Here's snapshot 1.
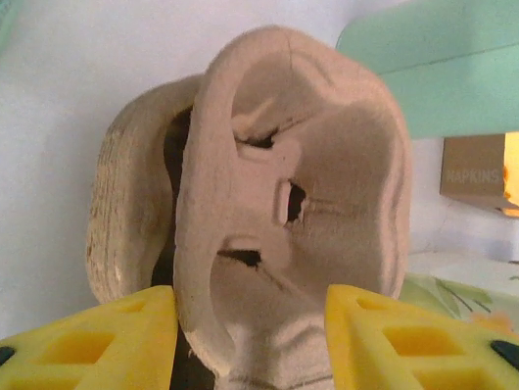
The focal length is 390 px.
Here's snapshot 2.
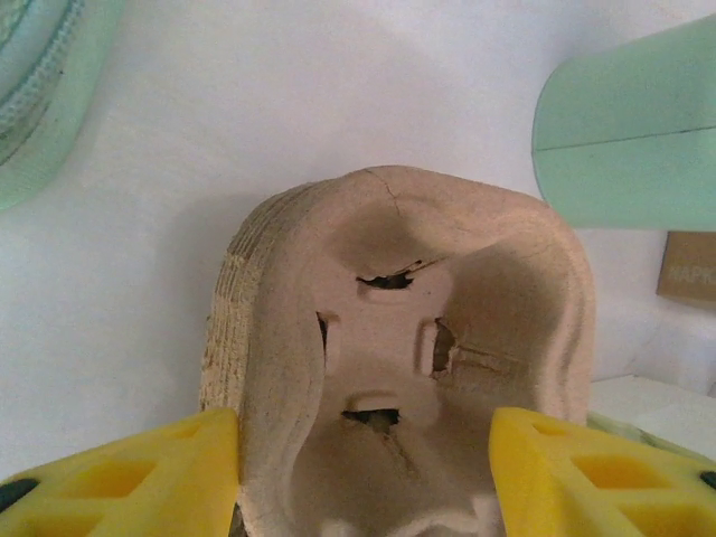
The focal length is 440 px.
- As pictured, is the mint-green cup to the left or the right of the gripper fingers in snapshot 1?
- Right.
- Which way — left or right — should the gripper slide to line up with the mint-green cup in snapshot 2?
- Right.
